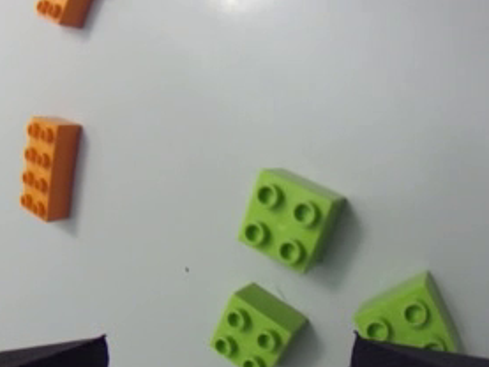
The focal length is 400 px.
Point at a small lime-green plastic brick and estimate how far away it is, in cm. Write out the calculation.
Location: (258, 325)
Edge pixels: (233, 360), (275, 299)
Span in pixels = √((275 - 233)² + (360 - 299)²) = 74 px
Real span ≈ 3.4 cm
Distance from the camera = focal length · real span / span in pixels = 400 · 3.4 / 74 = 18.4 cm
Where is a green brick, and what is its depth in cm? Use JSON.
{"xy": [405, 316], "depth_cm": 13.1}
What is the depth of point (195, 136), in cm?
18.8
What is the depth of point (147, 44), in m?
0.193
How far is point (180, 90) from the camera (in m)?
0.187
